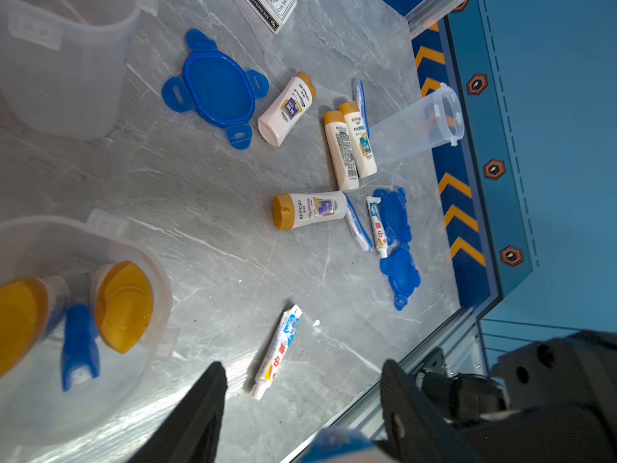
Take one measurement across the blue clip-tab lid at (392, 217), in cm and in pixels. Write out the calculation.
True size: about 8.7 cm
Edge pixels: (389, 191), (396, 239)
Apparent size = sqrt((396 - 389)^2 + (239 - 191)^2) = 49 px
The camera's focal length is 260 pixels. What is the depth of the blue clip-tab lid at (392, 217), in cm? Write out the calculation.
Depth = focal length * true size / apparent size = 260 * 8.7 / 49 = 46.2 cm
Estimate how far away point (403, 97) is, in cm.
60.3
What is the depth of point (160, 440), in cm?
6.1
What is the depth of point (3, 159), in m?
0.191
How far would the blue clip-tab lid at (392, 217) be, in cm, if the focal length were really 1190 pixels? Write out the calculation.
Depth = focal length * true size / apparent size = 1190 * 8.7 / 49 = 211.3 cm
